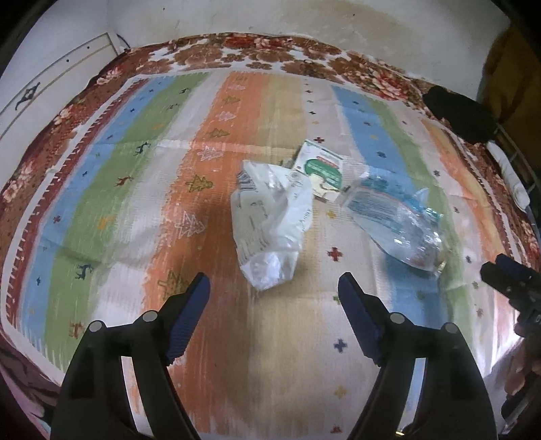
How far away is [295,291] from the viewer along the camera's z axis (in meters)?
0.227

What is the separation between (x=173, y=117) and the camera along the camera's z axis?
0.372 m

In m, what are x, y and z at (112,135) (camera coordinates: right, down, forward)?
(-0.368, -0.203, 0.337)

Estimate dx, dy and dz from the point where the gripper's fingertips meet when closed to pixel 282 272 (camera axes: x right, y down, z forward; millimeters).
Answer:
(10, 16, 82)

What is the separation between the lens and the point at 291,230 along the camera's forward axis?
0.196 metres

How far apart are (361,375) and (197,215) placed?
287mm

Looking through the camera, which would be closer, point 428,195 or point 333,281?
point 333,281

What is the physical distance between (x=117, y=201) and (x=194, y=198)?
134 millimetres

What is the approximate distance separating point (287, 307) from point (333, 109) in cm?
46.5

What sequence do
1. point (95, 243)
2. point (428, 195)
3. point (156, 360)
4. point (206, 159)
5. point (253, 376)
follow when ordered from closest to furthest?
point (156, 360) < point (253, 376) < point (95, 243) < point (206, 159) < point (428, 195)

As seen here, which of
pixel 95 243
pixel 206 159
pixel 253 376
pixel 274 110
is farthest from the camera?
pixel 274 110

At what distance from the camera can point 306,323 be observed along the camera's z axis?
0.687ft

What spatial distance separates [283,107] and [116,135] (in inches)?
15.46

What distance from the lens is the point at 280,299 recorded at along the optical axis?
221mm

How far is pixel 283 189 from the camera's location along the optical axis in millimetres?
204

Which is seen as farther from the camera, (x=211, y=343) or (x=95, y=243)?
(x=95, y=243)

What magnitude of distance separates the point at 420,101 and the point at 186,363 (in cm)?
111.5

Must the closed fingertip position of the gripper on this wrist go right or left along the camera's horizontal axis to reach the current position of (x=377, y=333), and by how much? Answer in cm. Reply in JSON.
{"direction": "right", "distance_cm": 4.2}

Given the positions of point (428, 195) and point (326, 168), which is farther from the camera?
point (428, 195)

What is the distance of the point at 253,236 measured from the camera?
184 mm

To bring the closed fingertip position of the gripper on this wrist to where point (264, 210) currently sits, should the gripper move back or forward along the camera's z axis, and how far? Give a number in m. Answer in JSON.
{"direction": "forward", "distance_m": 0.066}

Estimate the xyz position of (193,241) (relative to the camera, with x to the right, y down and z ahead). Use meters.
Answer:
(-0.098, 0.022, 0.243)

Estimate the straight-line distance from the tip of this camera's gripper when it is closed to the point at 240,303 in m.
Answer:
0.105

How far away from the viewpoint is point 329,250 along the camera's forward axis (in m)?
0.259

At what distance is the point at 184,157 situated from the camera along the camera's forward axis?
312 millimetres

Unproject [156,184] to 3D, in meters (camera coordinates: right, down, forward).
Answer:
(-0.179, -0.060, 0.279)

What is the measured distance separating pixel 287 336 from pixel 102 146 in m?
0.503
